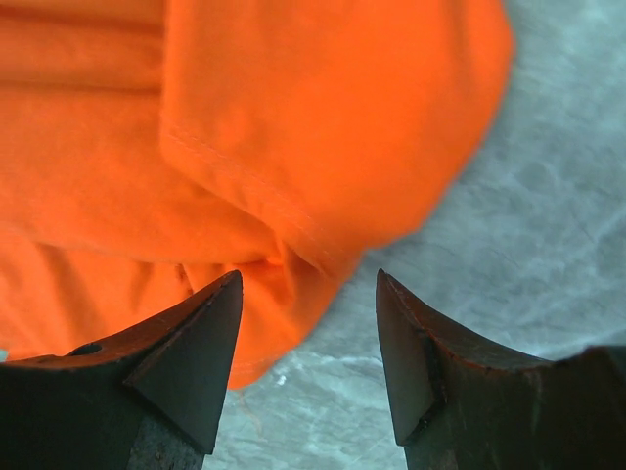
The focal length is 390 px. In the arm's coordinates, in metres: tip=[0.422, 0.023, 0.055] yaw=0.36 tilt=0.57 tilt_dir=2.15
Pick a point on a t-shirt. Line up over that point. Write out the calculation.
T-shirt: pixel (293, 127)
Where the gripper would land: (313, 264)
Offset right in the image ≈ -0.008 m
Offset up in the image ≈ 0.056 m
Image right, in the arm's axes = (cos(yaw), sin(yaw)) = (cos(0.36), sin(0.36)) = (0.936, 0.352)
Image up, in the arm's axes = (-sin(yaw), cos(yaw)) = (-0.352, 0.936)
Move = offset right × image right + offset up × image up = -0.008 × (0.936, 0.352) + 0.056 × (-0.352, 0.936) = (-0.027, 0.050) m
Goal = tip + move = (0.422, 0.023) + (-0.027, 0.050) = (0.395, 0.073) m
Distance to move = √((-0.027)² + 0.050²) = 0.057 m
Lined up already (within 0.02 m)? 0.057 ≥ 0.02, so no
